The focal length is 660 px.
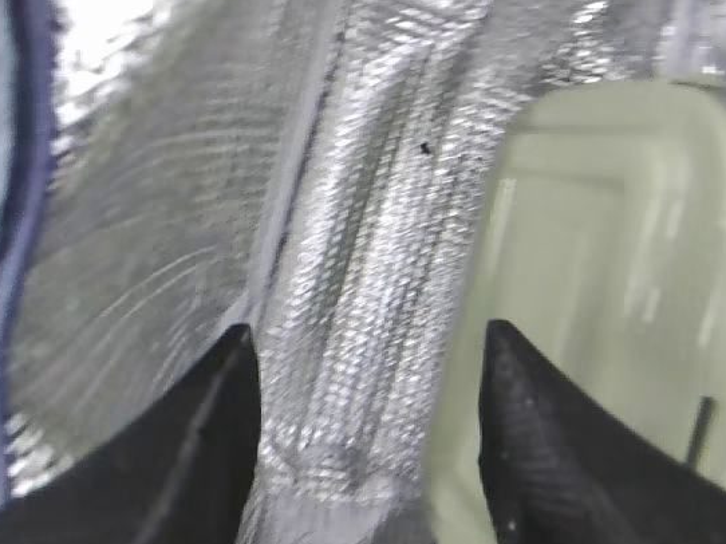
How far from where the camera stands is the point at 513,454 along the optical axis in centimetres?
9.9

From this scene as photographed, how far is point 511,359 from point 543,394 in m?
0.01

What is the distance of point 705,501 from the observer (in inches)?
2.73

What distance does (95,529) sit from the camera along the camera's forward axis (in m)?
0.06

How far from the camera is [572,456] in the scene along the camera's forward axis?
0.08m

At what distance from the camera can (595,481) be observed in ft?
0.24

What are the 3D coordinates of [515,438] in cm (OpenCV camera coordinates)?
(2.2, 2.4, 9.8)

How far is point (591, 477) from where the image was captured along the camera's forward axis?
0.07 m

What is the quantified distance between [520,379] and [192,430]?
47 mm

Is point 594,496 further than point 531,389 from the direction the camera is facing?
No

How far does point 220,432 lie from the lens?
0.10 metres

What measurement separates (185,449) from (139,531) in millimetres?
17

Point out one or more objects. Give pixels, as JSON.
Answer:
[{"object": "pale lid", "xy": [608, 307]}]

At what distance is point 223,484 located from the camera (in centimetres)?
9.8

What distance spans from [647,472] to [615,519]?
12 millimetres

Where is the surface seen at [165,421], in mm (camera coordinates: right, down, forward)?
(-26, 19, 87)
